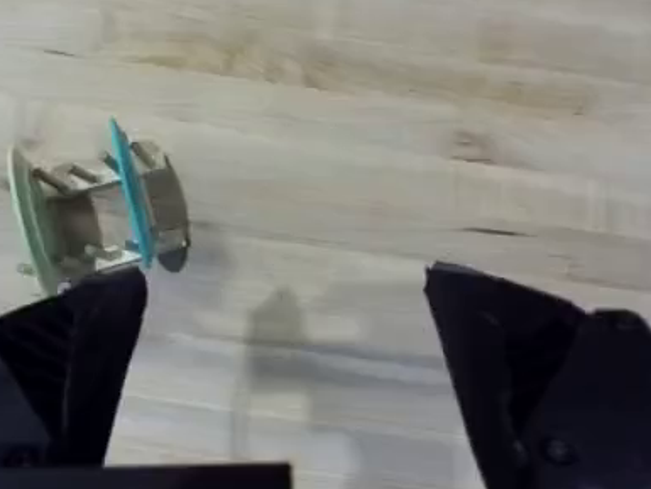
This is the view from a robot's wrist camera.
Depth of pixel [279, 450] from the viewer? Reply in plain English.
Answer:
From the viewpoint of this photo, pixel [279, 450] is 50.9 cm away.
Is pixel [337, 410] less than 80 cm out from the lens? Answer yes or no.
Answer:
Yes
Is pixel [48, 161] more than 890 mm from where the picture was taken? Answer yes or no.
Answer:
No
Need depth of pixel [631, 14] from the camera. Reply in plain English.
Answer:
Along the camera's viewing axis, pixel [631, 14] is 57.2 cm out.
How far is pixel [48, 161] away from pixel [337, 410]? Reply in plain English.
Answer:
The estimated distance from pixel [337, 410] to pixel [48, 161] is 32.3 cm.
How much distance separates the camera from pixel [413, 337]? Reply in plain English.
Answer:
Pixel [413, 337] sits 52.7 cm from the camera.
